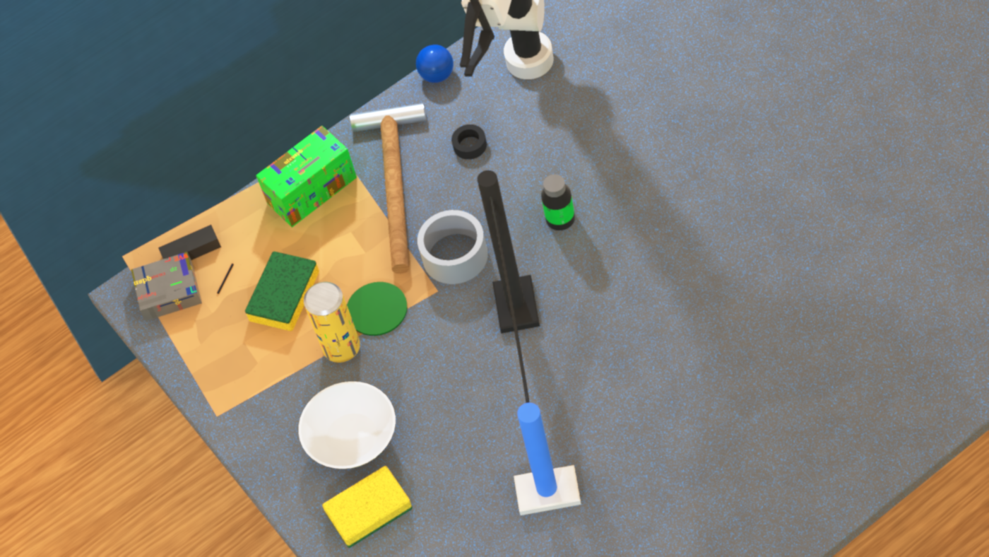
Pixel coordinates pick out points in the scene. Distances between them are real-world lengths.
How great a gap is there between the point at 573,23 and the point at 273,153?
2.405 feet

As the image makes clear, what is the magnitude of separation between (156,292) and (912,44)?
45.53 inches

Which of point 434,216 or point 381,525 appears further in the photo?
point 434,216

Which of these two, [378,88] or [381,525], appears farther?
[378,88]

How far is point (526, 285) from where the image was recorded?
2791 millimetres

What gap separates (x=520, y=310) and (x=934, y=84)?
0.696 m

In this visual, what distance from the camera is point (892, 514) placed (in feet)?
10.911

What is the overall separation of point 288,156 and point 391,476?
52.8cm

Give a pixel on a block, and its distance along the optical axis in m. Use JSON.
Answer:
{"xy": [192, 244], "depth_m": 2.894}

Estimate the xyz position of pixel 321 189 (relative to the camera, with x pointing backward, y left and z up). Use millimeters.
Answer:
(-2904, 251, 129)

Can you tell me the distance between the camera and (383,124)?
2.965 metres

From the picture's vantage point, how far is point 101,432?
3611 millimetres

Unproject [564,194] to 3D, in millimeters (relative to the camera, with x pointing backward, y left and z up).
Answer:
(-2797, -97, 117)

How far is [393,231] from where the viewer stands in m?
2.858

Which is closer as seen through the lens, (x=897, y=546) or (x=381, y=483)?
(x=381, y=483)

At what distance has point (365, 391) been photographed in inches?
106.97

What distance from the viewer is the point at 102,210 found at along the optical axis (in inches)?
132.36

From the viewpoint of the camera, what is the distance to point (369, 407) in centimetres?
272.1
